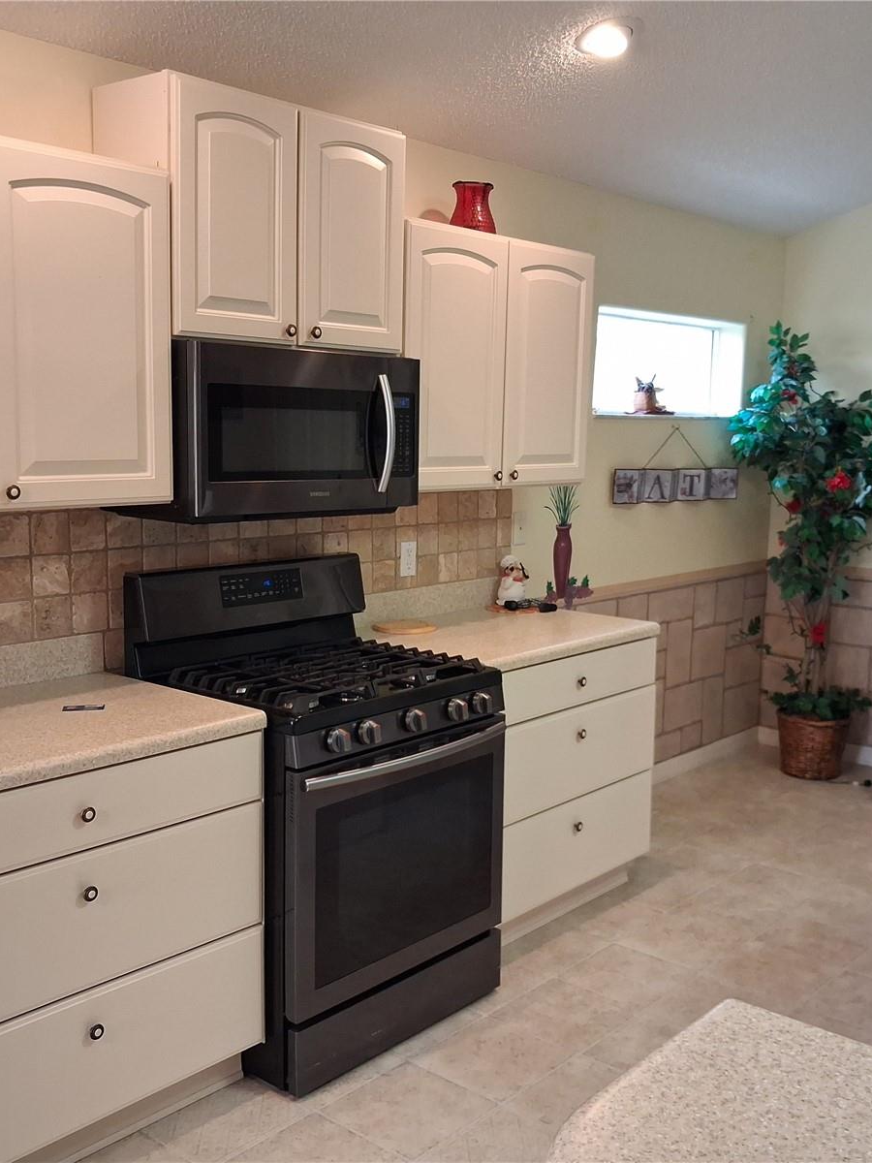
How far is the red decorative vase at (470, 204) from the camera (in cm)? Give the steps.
Opposite edges: (473, 181), (473, 230)
True size ≈ 15.3 cm
Size in pixels = 230 - 181 = 49 px
Focal length ≈ 1210 px
Distance from the camera = focal length × true size / size in pixels = 1210 × 15.3 / 49 = 377.8 cm
